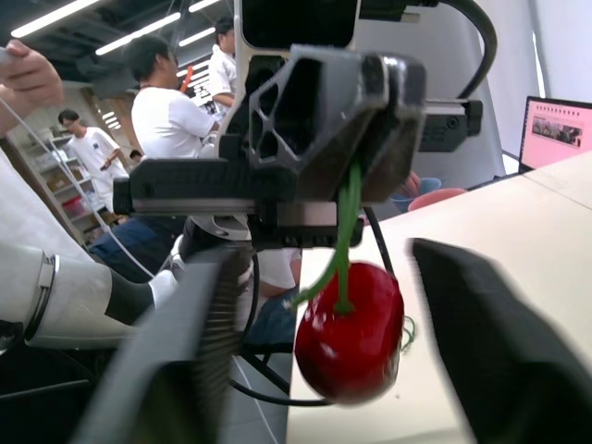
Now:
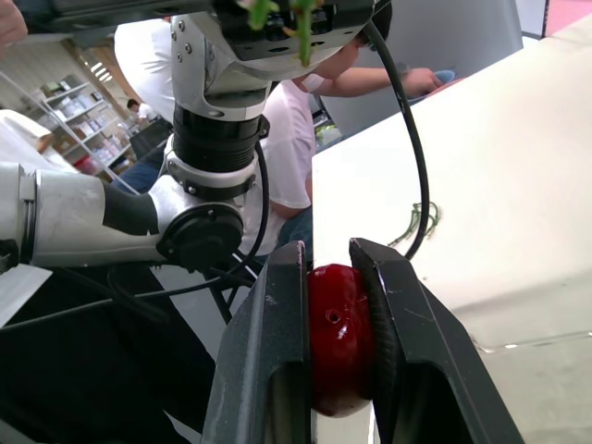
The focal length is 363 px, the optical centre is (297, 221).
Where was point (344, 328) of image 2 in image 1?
moved
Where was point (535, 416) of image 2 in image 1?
out of view
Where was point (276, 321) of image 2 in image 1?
on the gripper
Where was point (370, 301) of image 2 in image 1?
on the gripper
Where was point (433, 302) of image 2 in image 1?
on the gripper
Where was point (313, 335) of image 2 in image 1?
on the gripper
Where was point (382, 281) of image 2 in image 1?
on the gripper
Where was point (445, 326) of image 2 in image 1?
on the gripper
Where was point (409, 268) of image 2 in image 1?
on the gripper
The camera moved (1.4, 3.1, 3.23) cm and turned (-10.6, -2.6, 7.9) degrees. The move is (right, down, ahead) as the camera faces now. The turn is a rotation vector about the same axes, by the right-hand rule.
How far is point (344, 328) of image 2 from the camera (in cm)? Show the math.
In image 1: it moved, so can't triangulate
Depth by eye ~ 7.0 cm
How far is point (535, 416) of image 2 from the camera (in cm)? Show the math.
In image 1: out of view, so can't triangulate
Depth by eye ~ 18.8 cm
